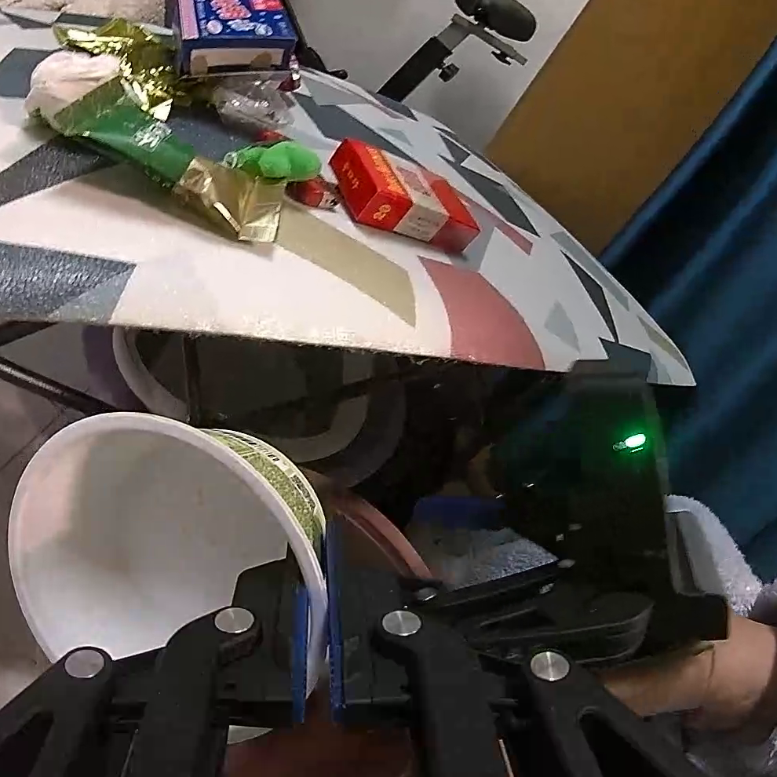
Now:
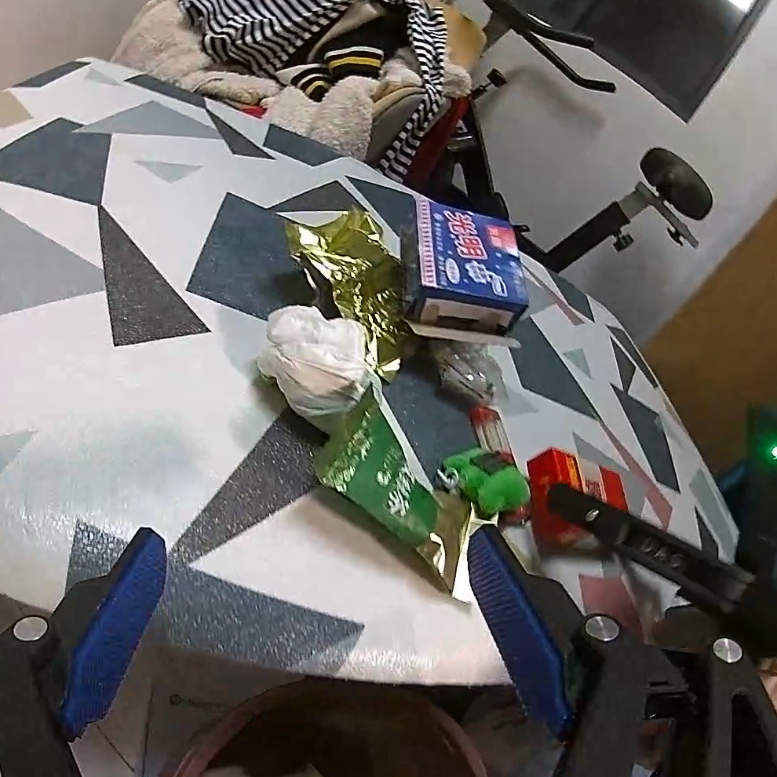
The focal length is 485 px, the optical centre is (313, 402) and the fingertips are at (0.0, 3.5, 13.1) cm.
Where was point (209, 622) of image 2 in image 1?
out of view
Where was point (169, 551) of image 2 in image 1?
out of view
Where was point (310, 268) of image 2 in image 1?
[75, 47]
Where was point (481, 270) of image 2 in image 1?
[244, 23]
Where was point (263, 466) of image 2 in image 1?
[27, 170]
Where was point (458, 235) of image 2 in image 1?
[221, 7]
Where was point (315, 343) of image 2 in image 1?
[67, 67]
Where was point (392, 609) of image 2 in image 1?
[168, 251]
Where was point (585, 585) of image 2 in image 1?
[427, 265]
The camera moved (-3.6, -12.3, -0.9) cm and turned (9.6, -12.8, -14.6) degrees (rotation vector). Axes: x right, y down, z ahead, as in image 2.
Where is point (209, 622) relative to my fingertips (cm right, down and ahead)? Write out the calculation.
In image 1: out of view, so can't triangulate
Depth ≈ 16.2 cm
Right of the camera ≈ -3.8 cm
Down from the camera ≈ 8.1 cm
Offset = (right, down, depth) - fingertips = (-3.8, 8.1, 16.2) - (0.0, 3.5, 13.1) = (-3.8, 4.6, 3.1) cm
Would the fingertips close on that exact spot? no
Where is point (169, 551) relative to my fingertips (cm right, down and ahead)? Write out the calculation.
In image 1: out of view, so can't triangulate
Depth ≈ 16.9 cm
Right of the camera ≈ -5.4 cm
Down from the camera ≈ 5.6 cm
Offset = (right, down, depth) - fingertips = (-5.4, 5.6, 16.9) - (0.0, 3.5, 13.1) = (-5.4, 2.1, 3.8) cm
Would the fingertips close on that exact spot? no
